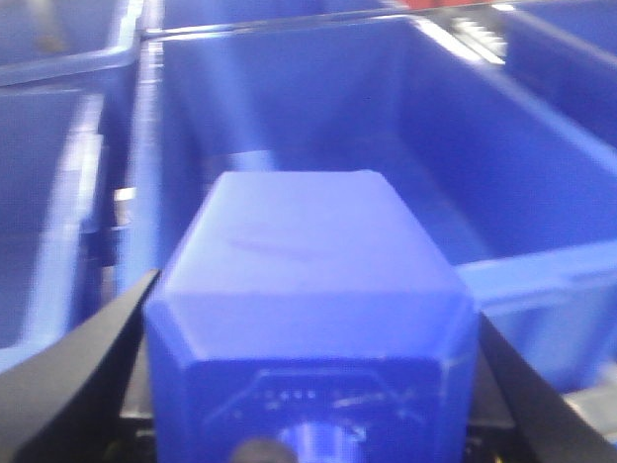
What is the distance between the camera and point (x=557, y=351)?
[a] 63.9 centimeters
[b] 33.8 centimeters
b

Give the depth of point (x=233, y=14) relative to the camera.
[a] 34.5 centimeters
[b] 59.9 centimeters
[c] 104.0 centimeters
c

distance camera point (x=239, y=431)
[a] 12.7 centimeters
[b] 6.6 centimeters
b

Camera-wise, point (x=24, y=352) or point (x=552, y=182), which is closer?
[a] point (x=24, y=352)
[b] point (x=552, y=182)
a

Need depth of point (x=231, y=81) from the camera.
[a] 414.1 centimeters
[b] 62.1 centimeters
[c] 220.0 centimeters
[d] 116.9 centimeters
b

